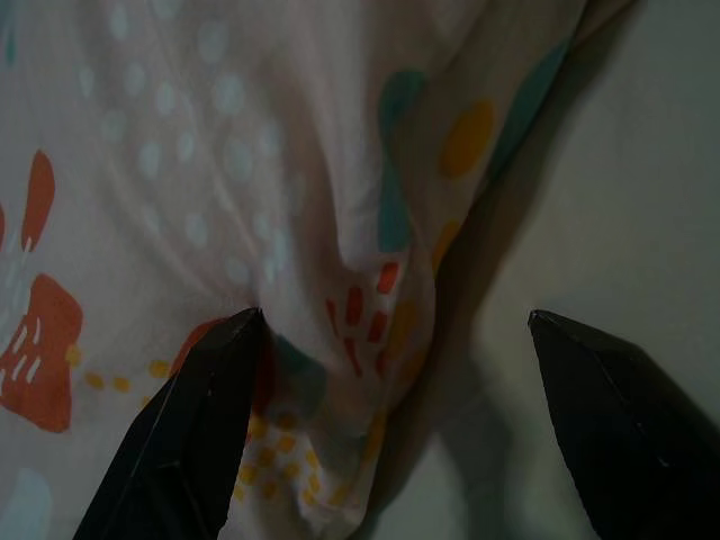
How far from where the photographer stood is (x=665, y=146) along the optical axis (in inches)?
3.94

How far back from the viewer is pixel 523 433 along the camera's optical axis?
116 mm

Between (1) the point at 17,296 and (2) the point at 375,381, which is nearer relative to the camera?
(2) the point at 375,381

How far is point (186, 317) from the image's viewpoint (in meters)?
0.112

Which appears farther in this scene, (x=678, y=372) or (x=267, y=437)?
(x=267, y=437)

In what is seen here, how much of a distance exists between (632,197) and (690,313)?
2.9 cm

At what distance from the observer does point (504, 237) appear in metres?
0.119

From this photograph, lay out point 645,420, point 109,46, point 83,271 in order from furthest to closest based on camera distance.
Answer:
1. point 83,271
2. point 109,46
3. point 645,420

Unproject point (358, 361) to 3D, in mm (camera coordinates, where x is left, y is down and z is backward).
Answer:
(1, 21, -99)

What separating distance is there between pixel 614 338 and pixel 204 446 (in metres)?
0.082

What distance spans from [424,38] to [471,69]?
0.014 metres

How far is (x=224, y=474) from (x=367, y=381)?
35 mm

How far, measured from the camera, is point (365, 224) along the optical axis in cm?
7.7

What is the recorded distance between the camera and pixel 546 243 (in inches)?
4.49

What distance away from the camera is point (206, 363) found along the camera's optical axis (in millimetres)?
81

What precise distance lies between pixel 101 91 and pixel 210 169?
0.035m

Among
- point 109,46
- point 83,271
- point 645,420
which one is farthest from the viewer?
point 83,271

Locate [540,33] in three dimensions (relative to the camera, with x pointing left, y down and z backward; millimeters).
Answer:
(-35, -45, -89)

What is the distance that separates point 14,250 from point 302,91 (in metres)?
0.127

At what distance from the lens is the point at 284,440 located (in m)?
0.111

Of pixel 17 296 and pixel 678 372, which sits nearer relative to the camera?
pixel 678 372

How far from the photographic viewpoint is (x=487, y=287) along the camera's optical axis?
0.122 meters

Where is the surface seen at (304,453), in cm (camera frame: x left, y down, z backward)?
(1.4, 4.7, -11.2)
